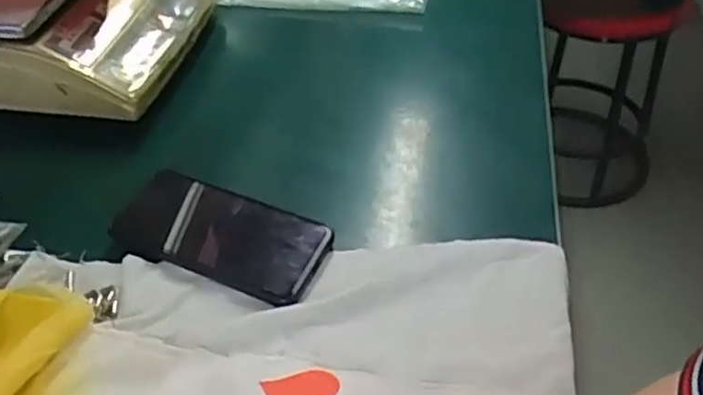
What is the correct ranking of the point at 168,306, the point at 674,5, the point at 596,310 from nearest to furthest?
1. the point at 168,306
2. the point at 674,5
3. the point at 596,310

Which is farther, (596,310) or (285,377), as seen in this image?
(596,310)

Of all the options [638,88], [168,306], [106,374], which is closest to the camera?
[106,374]

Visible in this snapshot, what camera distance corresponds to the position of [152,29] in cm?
69.3

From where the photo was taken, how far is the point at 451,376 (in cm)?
42.9

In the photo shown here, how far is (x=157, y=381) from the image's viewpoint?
1.389 feet

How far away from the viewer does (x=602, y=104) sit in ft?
5.950

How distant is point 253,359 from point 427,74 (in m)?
0.605

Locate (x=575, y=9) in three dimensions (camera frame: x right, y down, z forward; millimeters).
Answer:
(377, -321, 1203)

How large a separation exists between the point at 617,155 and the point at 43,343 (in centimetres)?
146.0

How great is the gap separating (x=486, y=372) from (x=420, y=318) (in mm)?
54

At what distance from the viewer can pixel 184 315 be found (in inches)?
18.18

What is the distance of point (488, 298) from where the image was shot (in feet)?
1.557

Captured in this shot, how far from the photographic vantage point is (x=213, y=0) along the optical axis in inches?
30.75

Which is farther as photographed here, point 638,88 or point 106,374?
point 638,88

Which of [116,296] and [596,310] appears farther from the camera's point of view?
[596,310]

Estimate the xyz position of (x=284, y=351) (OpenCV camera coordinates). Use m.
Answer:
(-0.044, 0.099, 0.443)

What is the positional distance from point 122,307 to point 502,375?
0.254 m

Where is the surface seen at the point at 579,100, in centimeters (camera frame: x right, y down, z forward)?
(56.3, -24.2, 176.9)

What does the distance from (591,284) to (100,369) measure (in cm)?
150.0

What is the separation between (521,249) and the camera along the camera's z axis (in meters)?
0.509

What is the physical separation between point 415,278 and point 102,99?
327mm

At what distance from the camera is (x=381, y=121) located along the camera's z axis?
39.78 inches
